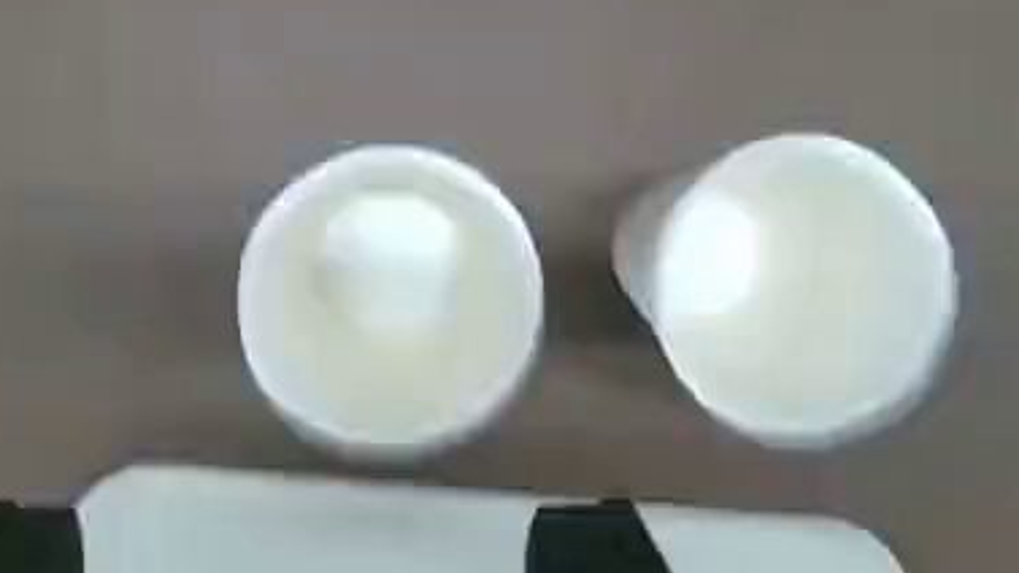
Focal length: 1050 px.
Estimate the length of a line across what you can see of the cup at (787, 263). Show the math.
Real span ≈ 8.2 cm
Edge pixels: (722, 158), (886, 423)
Apparent span = sqrt((886 - 722)^2 + (423 - 158)^2) = 312 px
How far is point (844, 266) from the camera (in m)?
0.309
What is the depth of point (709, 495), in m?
0.381
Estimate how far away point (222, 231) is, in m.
0.379
